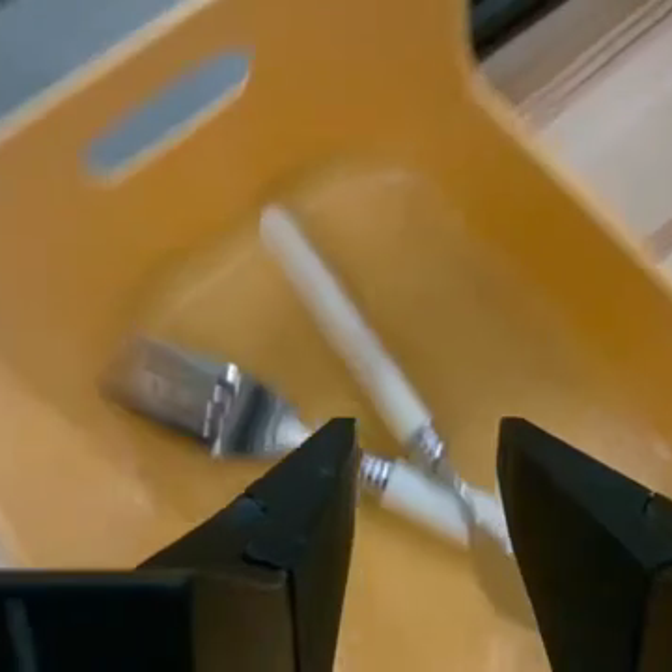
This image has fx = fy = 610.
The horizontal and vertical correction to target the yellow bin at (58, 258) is 91 mm left and 23 mm up.
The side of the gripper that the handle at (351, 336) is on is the left.
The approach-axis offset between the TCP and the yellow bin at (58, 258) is 52 mm.
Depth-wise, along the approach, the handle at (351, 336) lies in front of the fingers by 73 mm.
